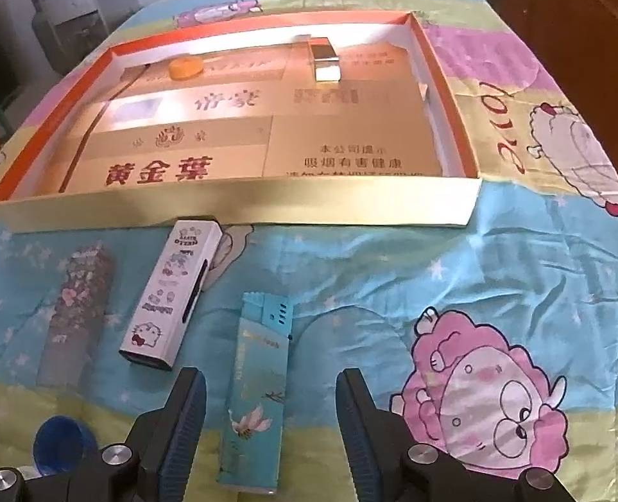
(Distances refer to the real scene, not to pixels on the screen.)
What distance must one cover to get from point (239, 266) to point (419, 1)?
0.437 meters

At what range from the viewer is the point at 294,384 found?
0.498 ft

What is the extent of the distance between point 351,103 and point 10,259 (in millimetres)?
256

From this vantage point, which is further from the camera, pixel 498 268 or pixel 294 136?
pixel 294 136

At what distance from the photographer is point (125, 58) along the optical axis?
1.127 feet

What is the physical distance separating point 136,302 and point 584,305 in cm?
22.4

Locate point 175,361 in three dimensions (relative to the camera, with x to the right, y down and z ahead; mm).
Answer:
(-58, 48, 161)

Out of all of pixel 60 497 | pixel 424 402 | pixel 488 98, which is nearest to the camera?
pixel 60 497

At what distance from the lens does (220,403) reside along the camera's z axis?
0.149m

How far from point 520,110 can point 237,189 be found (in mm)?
224

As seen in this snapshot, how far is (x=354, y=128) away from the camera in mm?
242

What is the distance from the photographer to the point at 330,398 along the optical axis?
0.482ft

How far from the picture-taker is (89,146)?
0.854ft

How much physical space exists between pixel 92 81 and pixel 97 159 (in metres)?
0.124

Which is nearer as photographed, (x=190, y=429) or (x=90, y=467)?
(x=90, y=467)

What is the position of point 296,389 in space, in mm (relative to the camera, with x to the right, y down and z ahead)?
(-5, 55, 150)

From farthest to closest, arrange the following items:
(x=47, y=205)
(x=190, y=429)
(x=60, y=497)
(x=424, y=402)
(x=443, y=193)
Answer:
(x=47, y=205) > (x=443, y=193) > (x=424, y=402) > (x=190, y=429) > (x=60, y=497)

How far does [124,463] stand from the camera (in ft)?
0.223

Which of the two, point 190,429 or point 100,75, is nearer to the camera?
point 190,429

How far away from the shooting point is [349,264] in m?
0.184

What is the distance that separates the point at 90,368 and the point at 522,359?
196mm

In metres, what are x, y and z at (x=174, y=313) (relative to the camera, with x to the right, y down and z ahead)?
(-0.059, 0.027, 0.165)

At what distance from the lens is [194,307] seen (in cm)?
17.6
